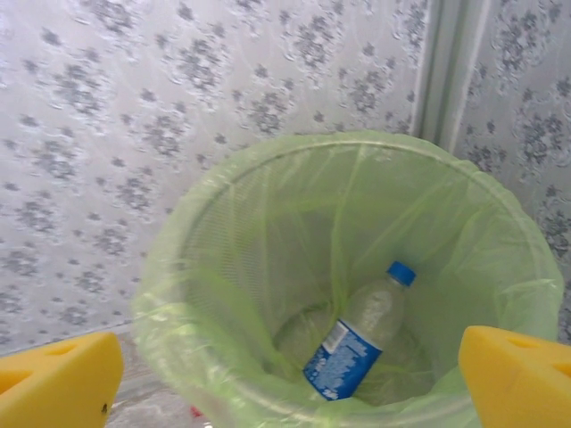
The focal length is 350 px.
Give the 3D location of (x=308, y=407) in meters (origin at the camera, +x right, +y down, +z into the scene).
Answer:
(0.011, 0.100, 0.179)

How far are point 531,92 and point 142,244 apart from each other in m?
0.464

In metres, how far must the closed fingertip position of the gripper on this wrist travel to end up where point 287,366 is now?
0.379

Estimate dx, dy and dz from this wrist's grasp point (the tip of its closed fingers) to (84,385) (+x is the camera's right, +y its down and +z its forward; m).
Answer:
(-0.047, 0.004, -0.015)

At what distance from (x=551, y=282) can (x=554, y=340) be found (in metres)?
0.035

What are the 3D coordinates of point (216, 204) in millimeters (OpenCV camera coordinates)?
(-63, -9, 314)

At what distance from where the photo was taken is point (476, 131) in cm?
37.8

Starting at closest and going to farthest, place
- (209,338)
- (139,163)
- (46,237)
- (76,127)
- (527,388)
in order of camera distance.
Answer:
(527,388) → (209,338) → (76,127) → (139,163) → (46,237)

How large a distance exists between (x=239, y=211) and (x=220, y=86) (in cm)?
13.1

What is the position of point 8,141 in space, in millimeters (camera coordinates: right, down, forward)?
(-277, -73, 343)

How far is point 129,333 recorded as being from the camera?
53.7 cm

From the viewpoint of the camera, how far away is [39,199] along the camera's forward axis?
39.1 centimetres

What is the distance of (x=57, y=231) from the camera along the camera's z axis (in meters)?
0.424

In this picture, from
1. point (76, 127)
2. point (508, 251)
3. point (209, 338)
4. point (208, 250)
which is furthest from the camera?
point (76, 127)

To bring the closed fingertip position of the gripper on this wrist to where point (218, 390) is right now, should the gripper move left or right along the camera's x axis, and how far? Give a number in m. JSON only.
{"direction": "left", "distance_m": 0.040}

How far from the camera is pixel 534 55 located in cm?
28.6

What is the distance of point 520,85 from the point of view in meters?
0.308

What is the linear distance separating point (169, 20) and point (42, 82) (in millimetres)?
131

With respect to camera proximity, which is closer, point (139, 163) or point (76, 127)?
point (76, 127)

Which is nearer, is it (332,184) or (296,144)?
(296,144)

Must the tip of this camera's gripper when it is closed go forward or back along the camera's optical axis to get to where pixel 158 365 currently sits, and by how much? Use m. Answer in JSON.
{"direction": "forward", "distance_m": 0.126}

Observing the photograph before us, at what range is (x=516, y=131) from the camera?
0.325m

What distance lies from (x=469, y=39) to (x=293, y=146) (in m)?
0.205

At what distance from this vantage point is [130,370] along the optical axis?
495 millimetres

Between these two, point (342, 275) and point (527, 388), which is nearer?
point (527, 388)

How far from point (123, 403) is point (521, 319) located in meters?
0.481

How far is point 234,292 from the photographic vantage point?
13.14 inches
